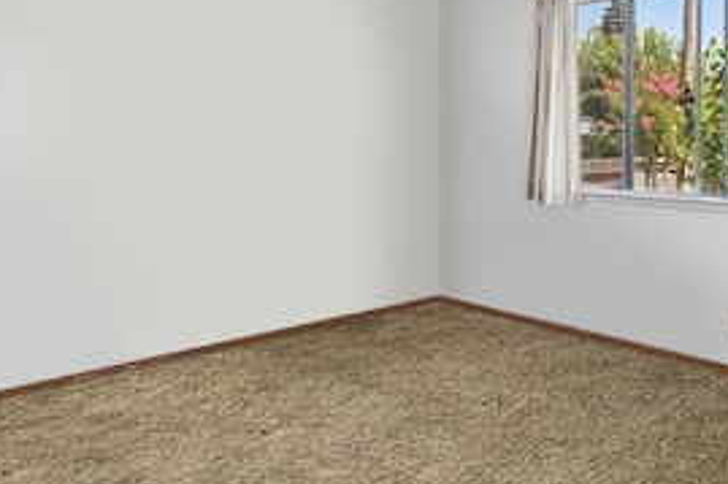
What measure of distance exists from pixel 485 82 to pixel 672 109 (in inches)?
59.0

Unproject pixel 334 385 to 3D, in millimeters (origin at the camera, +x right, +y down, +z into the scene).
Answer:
(-105, 718, 4209)

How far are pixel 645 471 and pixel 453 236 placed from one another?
3078 millimetres

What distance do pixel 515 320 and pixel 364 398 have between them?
1.62 m

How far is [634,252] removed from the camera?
438 centimetres

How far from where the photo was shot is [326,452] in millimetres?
3358

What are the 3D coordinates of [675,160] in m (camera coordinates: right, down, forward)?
(1.86, -0.47, 4.28)

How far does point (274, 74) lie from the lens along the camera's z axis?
200 inches

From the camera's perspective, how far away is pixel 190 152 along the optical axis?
485 centimetres

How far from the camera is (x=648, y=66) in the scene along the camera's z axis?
4.41 m

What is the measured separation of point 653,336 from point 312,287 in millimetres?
2270

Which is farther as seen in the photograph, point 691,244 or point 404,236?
point 404,236

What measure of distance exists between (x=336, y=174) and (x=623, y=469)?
307 cm

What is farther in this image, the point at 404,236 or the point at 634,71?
the point at 404,236

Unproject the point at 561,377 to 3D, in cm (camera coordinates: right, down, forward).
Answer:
(106, 71, 403)

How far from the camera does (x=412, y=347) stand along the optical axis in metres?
4.78

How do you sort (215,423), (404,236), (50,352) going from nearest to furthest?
(215,423)
(50,352)
(404,236)

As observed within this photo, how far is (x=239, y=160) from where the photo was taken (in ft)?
16.5

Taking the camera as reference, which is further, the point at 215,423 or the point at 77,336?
the point at 77,336

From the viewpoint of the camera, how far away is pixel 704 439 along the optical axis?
10.2 feet

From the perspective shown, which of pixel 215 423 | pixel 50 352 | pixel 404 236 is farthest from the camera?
pixel 404 236

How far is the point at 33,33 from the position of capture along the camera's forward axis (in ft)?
14.0

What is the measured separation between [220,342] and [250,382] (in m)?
0.77
